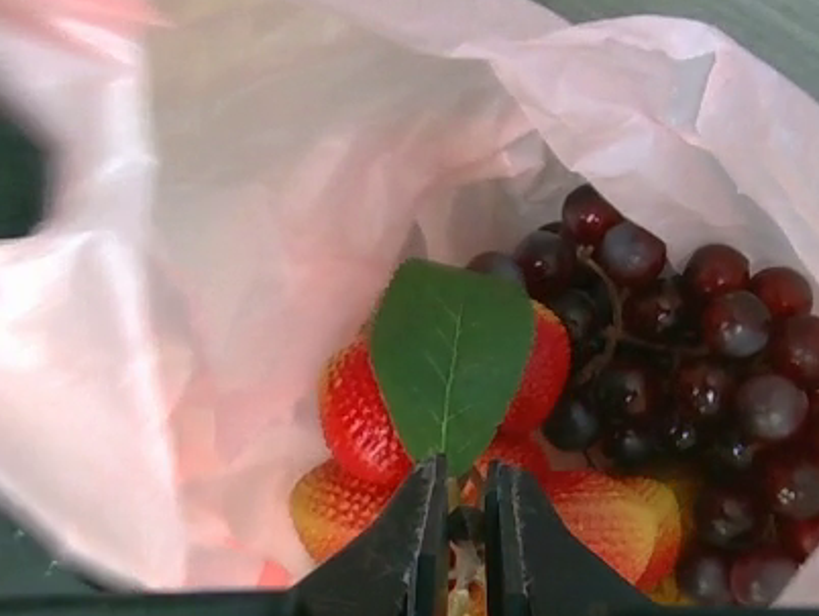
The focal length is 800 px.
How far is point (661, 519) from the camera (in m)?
0.222
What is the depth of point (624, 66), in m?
0.188
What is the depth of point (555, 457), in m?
0.243
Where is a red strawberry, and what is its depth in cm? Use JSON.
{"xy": [551, 353], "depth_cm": 20.6}
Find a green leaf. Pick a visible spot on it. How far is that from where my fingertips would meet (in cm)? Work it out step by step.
Where the fingertips would meet: at (477, 485), depth ≈ 14.9 cm
Green leaf: at (455, 329), depth ≈ 17.1 cm
Ahead = object depth − fingertip depth = 17.1 − 14.9 = 2.2 cm
Right of the fingertips ≈ -0.5 cm
Down from the fingertips ≈ -3.1 cm
Total distance = √(ahead² + right² + down²) = √(2.2² + (-0.5)² + (-3.1)²) = 3.8 cm
